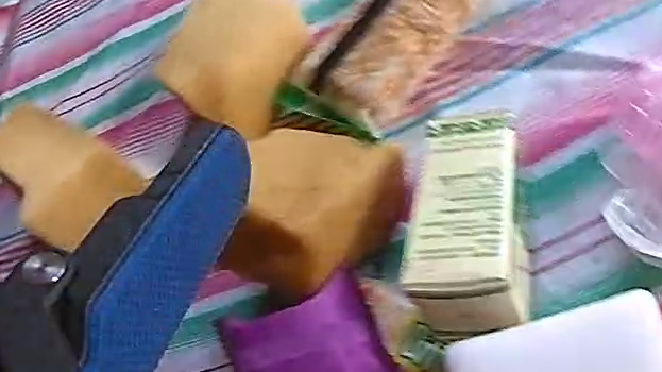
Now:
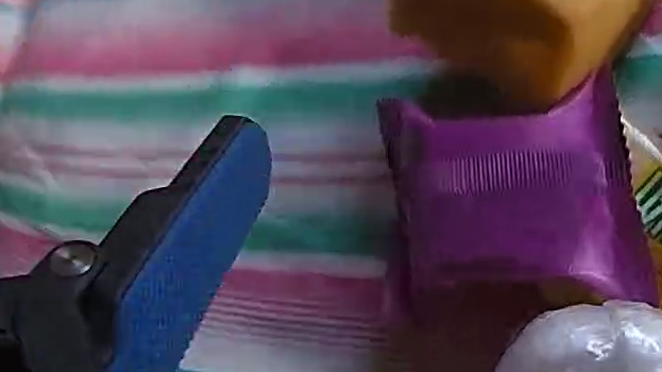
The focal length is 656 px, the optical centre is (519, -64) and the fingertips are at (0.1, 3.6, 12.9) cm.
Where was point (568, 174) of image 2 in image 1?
[334, 339]
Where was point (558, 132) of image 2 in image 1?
[323, 311]
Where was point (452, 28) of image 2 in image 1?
[247, 255]
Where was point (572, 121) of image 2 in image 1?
[330, 301]
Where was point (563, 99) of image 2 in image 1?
[320, 288]
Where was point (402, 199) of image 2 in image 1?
out of view
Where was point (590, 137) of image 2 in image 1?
[345, 310]
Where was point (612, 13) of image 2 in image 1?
[344, 218]
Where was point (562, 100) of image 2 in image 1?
[319, 289]
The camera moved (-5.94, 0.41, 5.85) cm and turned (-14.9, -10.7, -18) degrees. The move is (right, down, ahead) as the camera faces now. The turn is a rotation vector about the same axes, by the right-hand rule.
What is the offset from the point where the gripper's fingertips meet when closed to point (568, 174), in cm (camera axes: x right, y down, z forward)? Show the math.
In image 1: (334, 339)
Lens distortion: too large to triangulate
Estimated depth ≈ 13.4 cm
Right of the camera ≈ 1.1 cm
Down from the camera ≈ 5.1 cm
Offset = (right, down, depth) - fingertips = (1.1, 5.1, 13.4) - (0.1, 3.6, 12.9) = (1.0, 1.5, 0.5) cm
Is that point where the fingertips would close? maybe
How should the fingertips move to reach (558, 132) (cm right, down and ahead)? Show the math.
In image 1: (323, 311)
Lens distortion: too large to triangulate
Estimated depth ≈ 13.8 cm
Right of the camera ≈ 0.8 cm
Down from the camera ≈ 4.3 cm
Offset = (right, down, depth) - fingertips = (0.8, 4.3, 13.8) - (0.1, 3.6, 12.9) = (0.7, 0.7, 0.9) cm
Is that point where the fingertips would close? maybe
